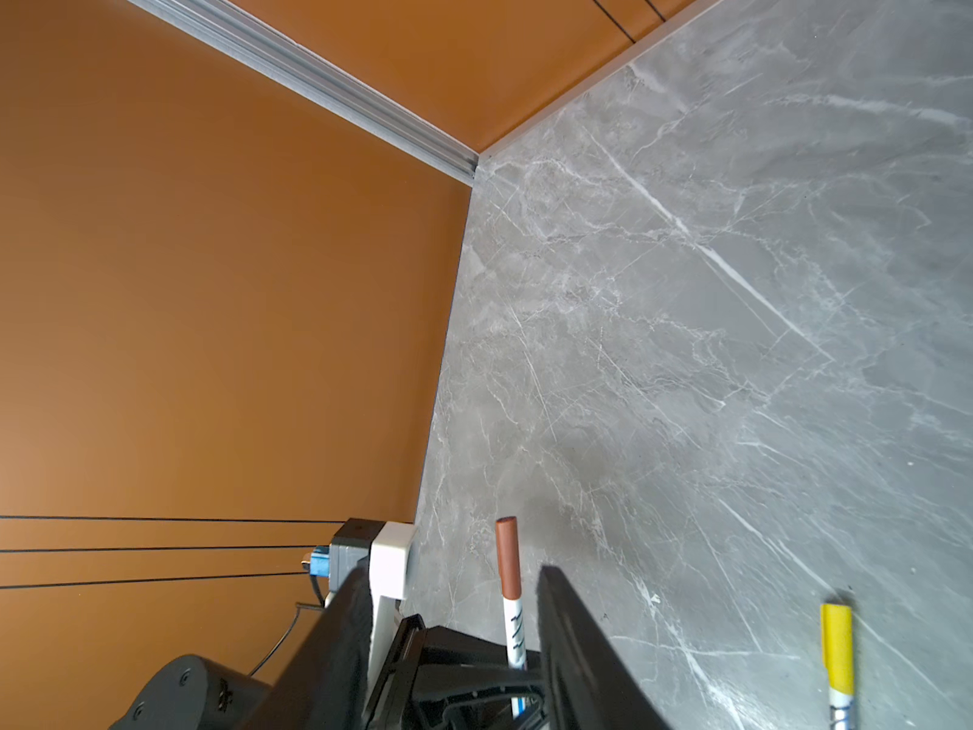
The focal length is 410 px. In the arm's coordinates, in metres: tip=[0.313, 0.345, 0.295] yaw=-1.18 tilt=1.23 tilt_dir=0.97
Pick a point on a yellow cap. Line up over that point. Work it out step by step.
Yellow cap: pixel (834, 614)
Going straight down, the gripper lands at: (859, 567)
Offset right in the picture ≈ -0.016 m
Offset up in the picture ≈ -0.023 m
Picture right, in the arm's axes = (cos(yaw), sin(yaw)) = (cos(-1.18), sin(-1.18)) = (0.381, -0.925)
Picture up, in the arm's axes = (-sin(yaw), cos(yaw)) = (0.925, 0.381)
Move = offset right · picture right + offset up · picture up = -0.016 · (0.381, -0.925) + (-0.023) · (0.925, 0.381) = (-0.027, 0.006) m
New position = tip + move = (0.313, 0.345) + (-0.027, 0.006) = (0.286, 0.351) m
Distance to move = √((-0.027)² + 0.006²) = 0.028 m
Lined up before the move (within 0.02 m)? 0.028 ≥ 0.02, so no
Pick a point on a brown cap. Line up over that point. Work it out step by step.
Brown cap: pixel (505, 525)
Going straight down, the gripper lands at: (859, 567)
Offset right in the picture ≈ -0.091 m
Offset up in the picture ≈ 0.020 m
Picture right, in the arm's axes = (cos(yaw), sin(yaw)) = (cos(-1.18), sin(-1.18)) = (0.381, -0.925)
Picture up, in the arm's axes = (-sin(yaw), cos(yaw)) = (0.925, 0.381)
Move = offset right · picture right + offset up · picture up = -0.091 · (0.381, -0.925) + 0.020 · (0.925, 0.381) = (-0.016, 0.092) m
New position = tip + move = (0.313, 0.345) + (-0.016, 0.092) = (0.297, 0.437) m
Distance to move = √((-0.016)² + 0.092²) = 0.093 m
Lined up before the move (within 0.02 m)? 0.093 ≥ 0.02, so no
